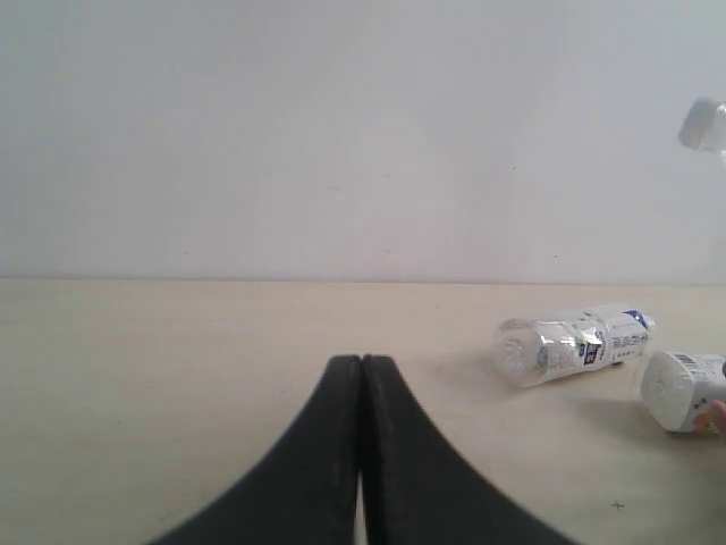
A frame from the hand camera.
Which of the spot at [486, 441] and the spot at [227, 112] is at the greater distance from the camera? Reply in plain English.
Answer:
From the camera's viewpoint, the farther of the spot at [486, 441] and the spot at [227, 112] is the spot at [227, 112].
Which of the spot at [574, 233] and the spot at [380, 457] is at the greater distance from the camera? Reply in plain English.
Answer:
From the camera's viewpoint, the farther of the spot at [574, 233] and the spot at [380, 457] is the spot at [574, 233].
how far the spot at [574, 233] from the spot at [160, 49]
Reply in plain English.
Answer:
The distance of the spot at [574, 233] from the spot at [160, 49] is about 56cm.
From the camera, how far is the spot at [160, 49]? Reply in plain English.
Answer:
The camera depth at the spot at [160, 49] is 56cm.
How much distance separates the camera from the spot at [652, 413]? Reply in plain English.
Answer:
The spot at [652, 413] lies at roughly 53cm from the camera.
